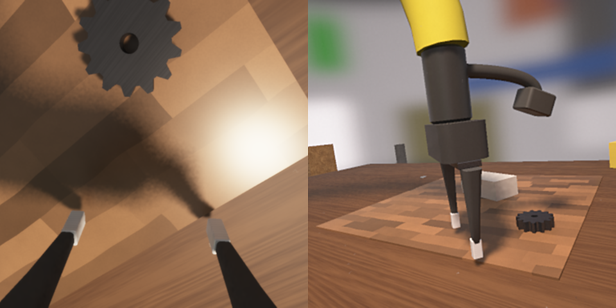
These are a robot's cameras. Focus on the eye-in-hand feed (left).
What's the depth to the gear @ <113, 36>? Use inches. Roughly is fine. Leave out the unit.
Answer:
4
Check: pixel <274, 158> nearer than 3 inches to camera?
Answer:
No
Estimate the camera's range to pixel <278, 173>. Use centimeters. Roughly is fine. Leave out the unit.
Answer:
14
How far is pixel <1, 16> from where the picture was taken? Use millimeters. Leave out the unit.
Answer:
118
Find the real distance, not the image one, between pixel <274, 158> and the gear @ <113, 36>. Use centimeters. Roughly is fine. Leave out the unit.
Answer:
10
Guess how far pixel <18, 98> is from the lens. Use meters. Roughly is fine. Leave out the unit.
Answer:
0.13
